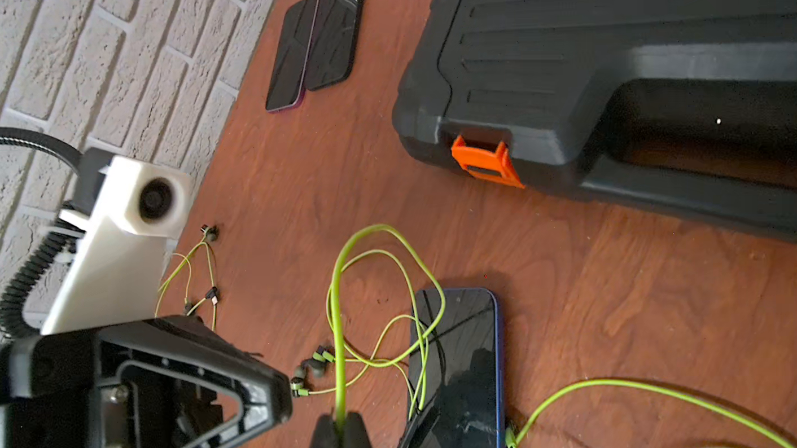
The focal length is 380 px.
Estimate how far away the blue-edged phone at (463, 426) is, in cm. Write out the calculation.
Real size ≈ 6.2 cm
Edges: (407, 426), (503, 426)
Size in the image = 503 − 407 = 96 px
Depth = focal length × real size / size in the image = 380 × 6.2 / 96 = 24.5 cm
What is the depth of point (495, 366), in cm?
23.0
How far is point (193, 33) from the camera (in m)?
0.593
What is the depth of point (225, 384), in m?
0.138
